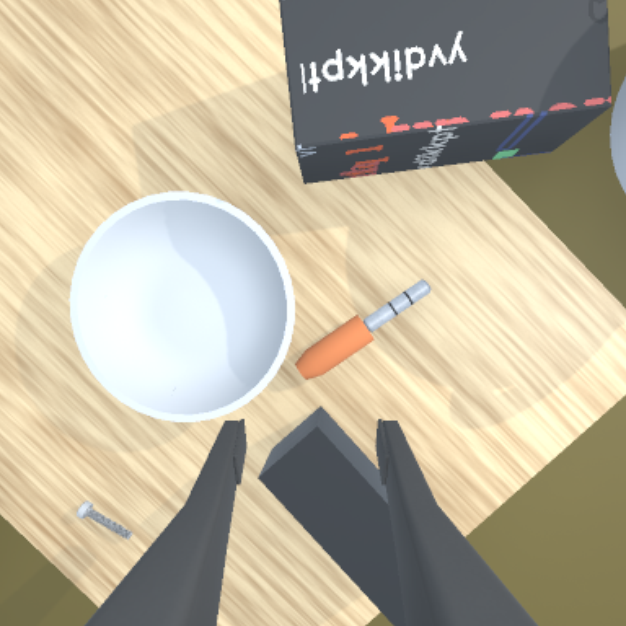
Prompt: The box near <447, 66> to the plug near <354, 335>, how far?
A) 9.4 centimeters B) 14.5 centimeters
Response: A) 9.4 centimeters

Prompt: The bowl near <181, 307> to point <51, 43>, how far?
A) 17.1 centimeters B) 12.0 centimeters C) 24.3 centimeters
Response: B) 12.0 centimeters

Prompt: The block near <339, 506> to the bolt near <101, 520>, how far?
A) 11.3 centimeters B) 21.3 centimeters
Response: A) 11.3 centimeters

